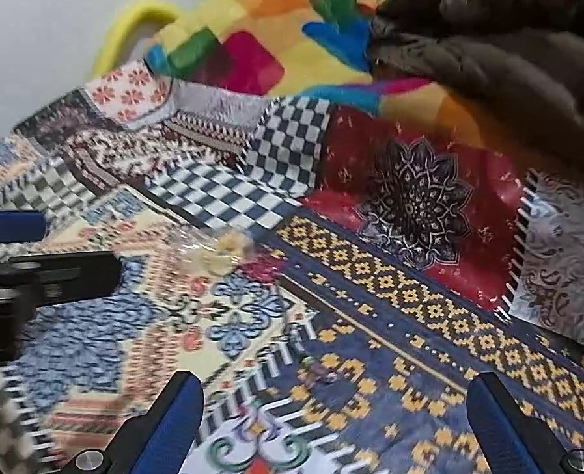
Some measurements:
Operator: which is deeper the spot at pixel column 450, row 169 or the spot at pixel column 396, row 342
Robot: The spot at pixel column 450, row 169
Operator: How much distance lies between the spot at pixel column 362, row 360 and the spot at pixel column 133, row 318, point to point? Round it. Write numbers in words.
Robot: Fourteen centimetres
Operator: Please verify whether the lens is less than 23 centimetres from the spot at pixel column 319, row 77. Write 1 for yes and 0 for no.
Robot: 0
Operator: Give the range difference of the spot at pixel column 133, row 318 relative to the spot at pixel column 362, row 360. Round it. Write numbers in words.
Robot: Three centimetres
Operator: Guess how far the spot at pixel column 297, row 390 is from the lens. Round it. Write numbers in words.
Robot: Nineteen centimetres
